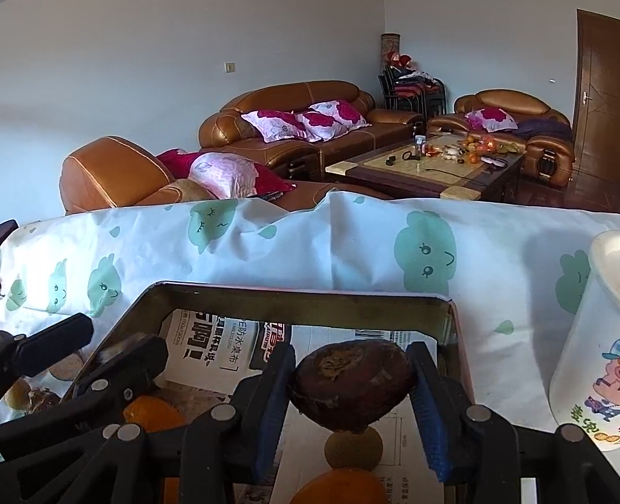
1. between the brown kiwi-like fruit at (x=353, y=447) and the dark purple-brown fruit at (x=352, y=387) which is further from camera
The brown kiwi-like fruit.
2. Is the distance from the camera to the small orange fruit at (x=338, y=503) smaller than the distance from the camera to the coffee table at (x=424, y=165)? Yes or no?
Yes.
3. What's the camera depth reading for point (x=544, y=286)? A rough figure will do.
Approximately 18 centimeters.
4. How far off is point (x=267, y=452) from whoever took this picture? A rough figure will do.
Approximately 7 centimeters.
